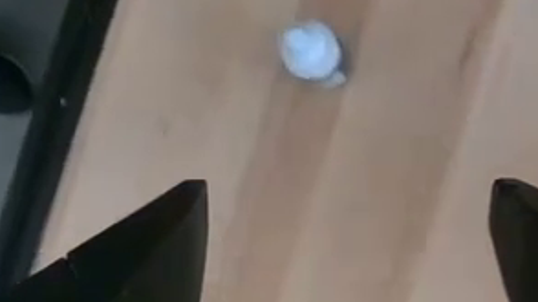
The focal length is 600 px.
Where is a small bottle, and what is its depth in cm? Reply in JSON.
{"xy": [312, 48], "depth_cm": 17.7}
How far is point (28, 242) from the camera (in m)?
0.233
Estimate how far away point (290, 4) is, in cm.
22.0
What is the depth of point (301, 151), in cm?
21.6
